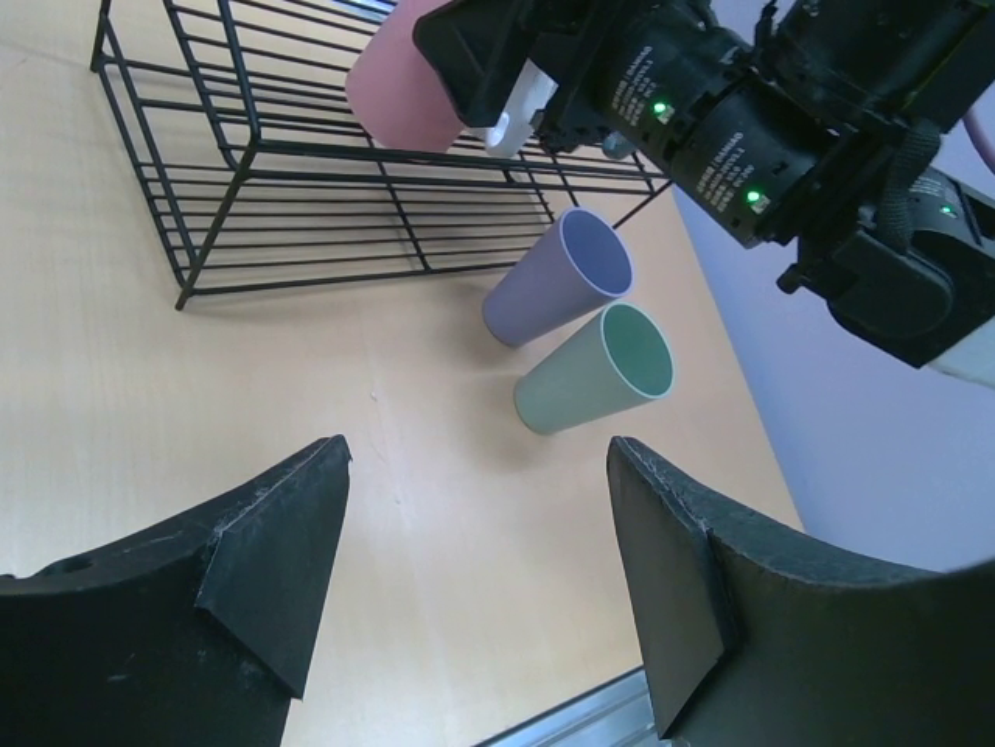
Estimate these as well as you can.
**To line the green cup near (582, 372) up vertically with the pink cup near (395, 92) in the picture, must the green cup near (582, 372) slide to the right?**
no

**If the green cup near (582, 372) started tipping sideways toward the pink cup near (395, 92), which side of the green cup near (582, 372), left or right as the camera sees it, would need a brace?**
left

